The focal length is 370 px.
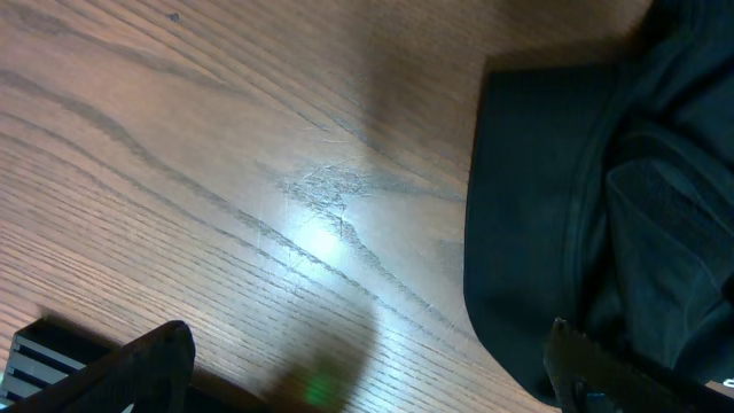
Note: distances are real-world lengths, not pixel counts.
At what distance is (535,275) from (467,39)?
0.147m

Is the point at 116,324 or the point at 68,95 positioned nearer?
the point at 68,95

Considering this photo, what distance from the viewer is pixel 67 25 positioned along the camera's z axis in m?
0.220

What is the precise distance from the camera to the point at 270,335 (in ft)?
0.835

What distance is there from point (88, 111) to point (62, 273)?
0.115 m

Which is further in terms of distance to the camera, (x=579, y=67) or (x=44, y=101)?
(x=44, y=101)

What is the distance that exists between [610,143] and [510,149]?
0.055 meters

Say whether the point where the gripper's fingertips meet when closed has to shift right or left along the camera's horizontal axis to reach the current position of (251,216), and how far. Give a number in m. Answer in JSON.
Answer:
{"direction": "left", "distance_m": 0.075}

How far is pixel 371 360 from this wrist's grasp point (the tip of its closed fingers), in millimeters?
173

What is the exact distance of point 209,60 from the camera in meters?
0.219

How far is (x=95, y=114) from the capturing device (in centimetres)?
23.0

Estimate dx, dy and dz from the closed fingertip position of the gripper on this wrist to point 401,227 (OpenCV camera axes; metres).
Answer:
(0.021, -0.021, 0.137)

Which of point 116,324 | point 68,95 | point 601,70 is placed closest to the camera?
point 601,70

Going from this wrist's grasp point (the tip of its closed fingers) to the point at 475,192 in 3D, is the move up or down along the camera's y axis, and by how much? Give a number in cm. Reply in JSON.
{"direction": "up", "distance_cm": 4.3}

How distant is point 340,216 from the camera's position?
0.234m

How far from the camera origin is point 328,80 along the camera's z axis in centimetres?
21.7

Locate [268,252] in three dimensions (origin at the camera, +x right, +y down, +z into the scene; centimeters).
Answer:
(-6.6, 3.0, 24.2)

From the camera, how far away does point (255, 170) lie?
231 mm

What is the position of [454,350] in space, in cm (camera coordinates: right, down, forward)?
(5.6, 9.5, 24.8)

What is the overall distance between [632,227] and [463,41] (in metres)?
0.145

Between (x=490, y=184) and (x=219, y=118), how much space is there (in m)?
0.168

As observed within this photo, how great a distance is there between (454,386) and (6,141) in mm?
335

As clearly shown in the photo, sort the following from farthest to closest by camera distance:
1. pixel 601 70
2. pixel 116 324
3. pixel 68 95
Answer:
pixel 116 324, pixel 68 95, pixel 601 70

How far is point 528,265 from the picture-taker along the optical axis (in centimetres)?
23.1

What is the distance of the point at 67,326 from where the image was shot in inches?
10.40

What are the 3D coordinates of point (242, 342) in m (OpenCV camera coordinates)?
(-0.088, 0.094, 0.257)

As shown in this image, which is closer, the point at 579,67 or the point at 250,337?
the point at 579,67
